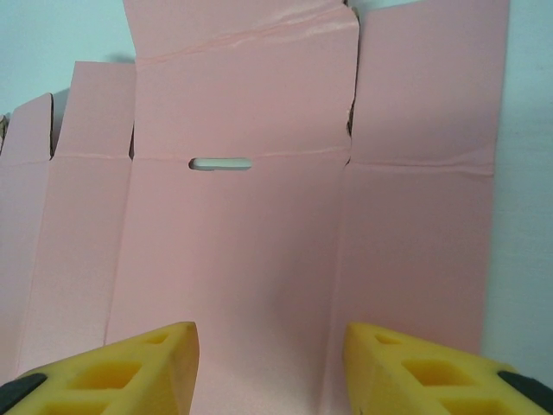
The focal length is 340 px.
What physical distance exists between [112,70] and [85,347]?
0.440 feet

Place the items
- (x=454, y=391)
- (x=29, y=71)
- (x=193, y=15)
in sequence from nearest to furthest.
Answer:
(x=454, y=391)
(x=193, y=15)
(x=29, y=71)

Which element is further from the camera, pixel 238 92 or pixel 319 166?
pixel 238 92

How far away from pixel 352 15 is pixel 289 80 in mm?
29

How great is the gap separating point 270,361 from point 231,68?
0.343ft

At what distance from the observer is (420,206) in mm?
89

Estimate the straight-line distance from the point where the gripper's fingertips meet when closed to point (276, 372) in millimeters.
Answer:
15

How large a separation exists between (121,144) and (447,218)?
14.2 centimetres

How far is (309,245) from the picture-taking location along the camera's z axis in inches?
3.98

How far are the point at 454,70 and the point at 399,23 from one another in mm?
24

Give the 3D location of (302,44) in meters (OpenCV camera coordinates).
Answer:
(0.008, -0.056, 0.115)

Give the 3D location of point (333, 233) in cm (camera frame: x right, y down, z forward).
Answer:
(1.6, 0.7, 9.9)

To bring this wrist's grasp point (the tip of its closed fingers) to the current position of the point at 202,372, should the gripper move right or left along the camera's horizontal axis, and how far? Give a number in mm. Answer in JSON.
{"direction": "left", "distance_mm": 26}

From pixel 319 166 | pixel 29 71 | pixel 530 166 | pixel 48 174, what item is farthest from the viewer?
pixel 29 71

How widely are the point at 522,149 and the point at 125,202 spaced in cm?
14.3

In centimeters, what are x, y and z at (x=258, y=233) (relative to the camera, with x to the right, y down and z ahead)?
(-0.6, 0.8, 11.0)

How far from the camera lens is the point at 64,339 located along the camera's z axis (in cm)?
15.8

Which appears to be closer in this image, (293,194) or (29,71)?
(293,194)

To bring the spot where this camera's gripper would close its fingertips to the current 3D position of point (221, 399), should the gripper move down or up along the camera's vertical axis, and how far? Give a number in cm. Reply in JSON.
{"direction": "down", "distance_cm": 2.5}

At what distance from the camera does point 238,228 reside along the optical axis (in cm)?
11.4

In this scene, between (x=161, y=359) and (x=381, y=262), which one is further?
(x=381, y=262)

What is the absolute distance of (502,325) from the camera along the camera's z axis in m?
0.08

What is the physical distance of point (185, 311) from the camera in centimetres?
11.9

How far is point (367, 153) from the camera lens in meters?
0.10

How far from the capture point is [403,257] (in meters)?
0.09

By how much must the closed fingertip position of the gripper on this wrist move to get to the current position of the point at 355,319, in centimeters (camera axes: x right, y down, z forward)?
(2.0, -0.5, -0.2)

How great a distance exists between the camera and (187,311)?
0.387ft
